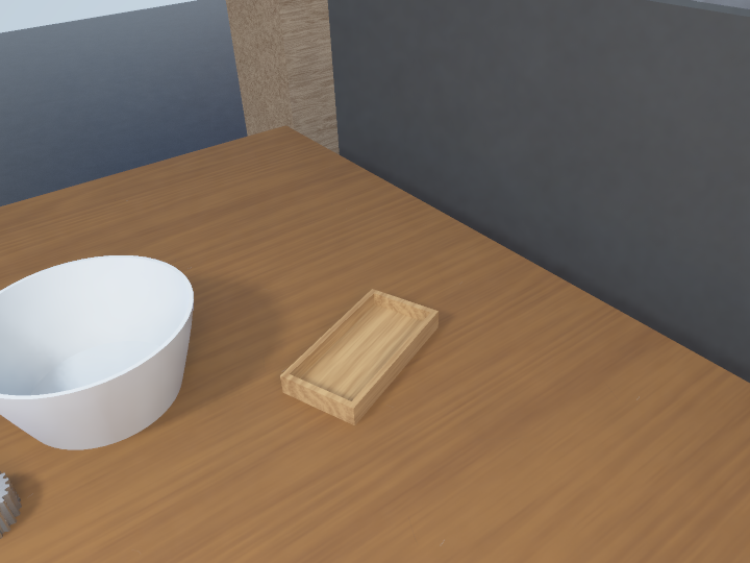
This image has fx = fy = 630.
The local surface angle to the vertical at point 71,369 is 90°.
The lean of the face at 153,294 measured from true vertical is 17°.
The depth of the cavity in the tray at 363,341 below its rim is 1.1 centimetres.
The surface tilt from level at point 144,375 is 74°.
